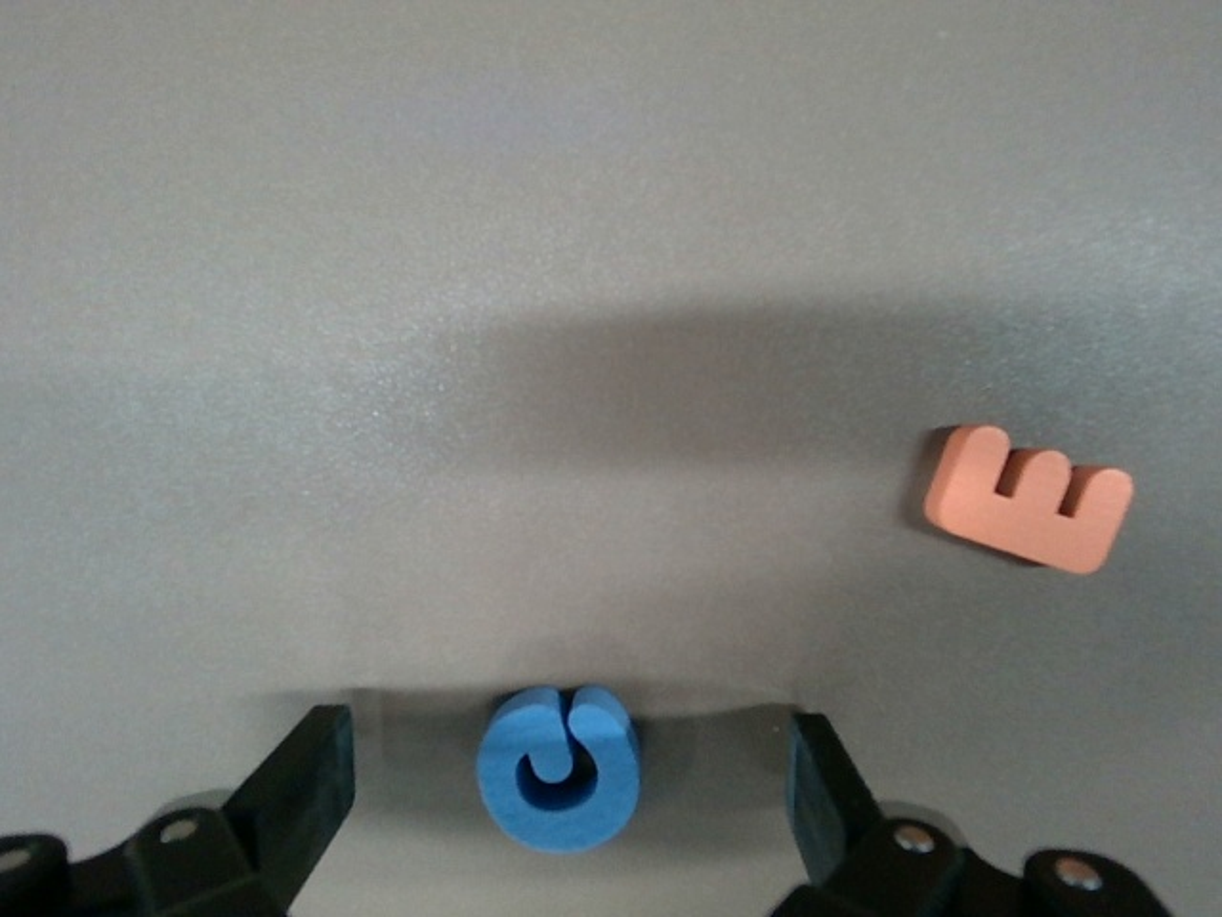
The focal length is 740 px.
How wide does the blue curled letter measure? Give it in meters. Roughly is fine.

Width-wise, the blue curled letter comes in at 0.03m.

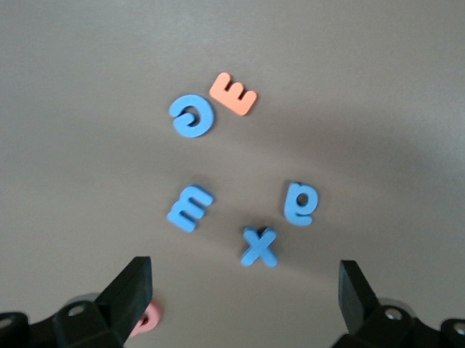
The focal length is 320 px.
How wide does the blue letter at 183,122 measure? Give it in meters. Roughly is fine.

Width-wise, the blue letter at 183,122 comes in at 0.03m.

